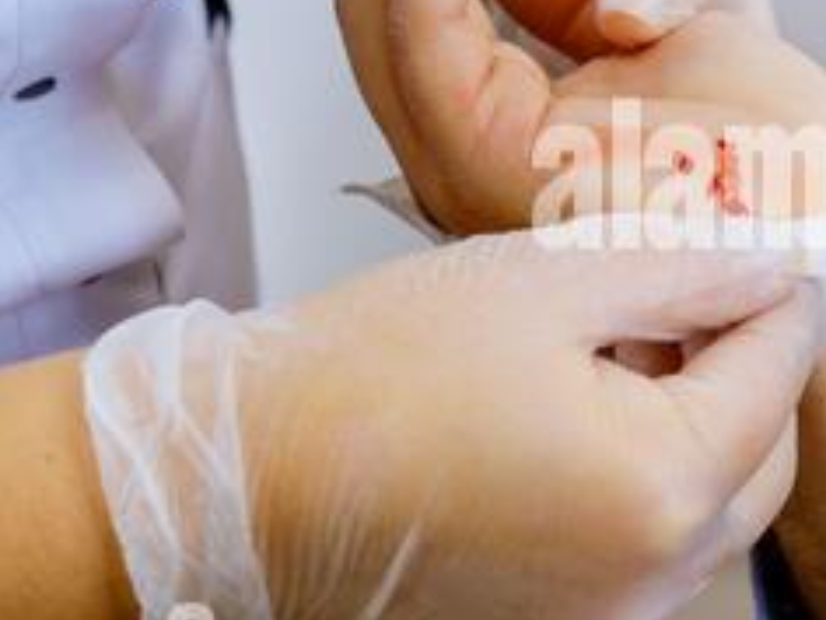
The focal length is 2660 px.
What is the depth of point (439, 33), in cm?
75.2
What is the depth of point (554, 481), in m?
0.642
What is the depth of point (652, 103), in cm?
78.4
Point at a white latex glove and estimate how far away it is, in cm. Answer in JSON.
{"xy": [456, 453], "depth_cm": 64.5}
